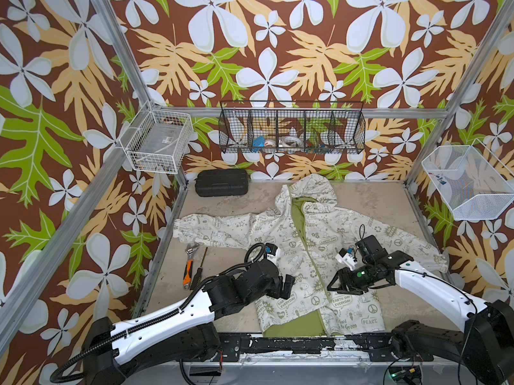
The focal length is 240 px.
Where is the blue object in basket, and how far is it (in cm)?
(260, 141), 94.4 cm
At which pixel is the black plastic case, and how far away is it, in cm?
(209, 182), 116.1 cm
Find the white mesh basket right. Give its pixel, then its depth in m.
(474, 184), 0.830 m
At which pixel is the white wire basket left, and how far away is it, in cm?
(159, 141), 87.3 cm
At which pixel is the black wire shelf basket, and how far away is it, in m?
(258, 126), 0.977 m
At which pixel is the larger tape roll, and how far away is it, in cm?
(297, 141), 99.5 cm
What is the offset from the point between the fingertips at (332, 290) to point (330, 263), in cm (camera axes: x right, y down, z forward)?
1.8, -5.6, 13.8
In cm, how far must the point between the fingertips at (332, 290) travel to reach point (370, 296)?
16.4
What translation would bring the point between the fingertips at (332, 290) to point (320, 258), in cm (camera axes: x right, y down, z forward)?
-1.6, -7.3, 15.8
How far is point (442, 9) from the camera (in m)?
0.715
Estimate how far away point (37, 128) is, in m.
0.520
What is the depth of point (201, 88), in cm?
89.2
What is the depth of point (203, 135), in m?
1.060
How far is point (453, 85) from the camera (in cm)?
89.2
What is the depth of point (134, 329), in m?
0.435
